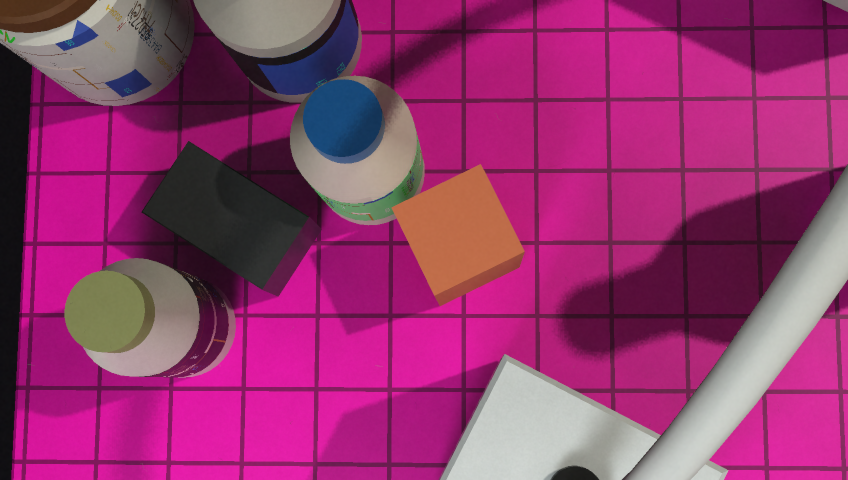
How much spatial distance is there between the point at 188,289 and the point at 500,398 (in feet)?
0.444

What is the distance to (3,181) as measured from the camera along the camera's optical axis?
1167 mm

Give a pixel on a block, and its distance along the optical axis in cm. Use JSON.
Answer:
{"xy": [460, 235], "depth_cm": 45.8}

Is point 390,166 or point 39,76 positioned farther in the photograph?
point 39,76

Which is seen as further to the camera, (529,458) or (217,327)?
(217,327)

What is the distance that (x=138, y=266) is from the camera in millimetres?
438

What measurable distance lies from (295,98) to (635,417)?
0.216 meters

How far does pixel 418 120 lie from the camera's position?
530 mm

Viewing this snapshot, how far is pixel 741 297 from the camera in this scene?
51.1 cm

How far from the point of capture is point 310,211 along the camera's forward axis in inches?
20.73

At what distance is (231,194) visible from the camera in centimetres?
48.8

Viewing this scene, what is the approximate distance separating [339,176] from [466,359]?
12.1 cm

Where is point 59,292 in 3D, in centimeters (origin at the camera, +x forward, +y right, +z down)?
(52.8, -17.2, 2.5)

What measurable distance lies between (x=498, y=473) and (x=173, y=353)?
0.137m

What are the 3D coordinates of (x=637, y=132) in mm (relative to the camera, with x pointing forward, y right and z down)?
(523, 100, -50)

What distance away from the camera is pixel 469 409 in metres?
0.511

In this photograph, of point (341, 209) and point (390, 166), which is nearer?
point (390, 166)

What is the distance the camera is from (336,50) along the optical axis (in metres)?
0.489
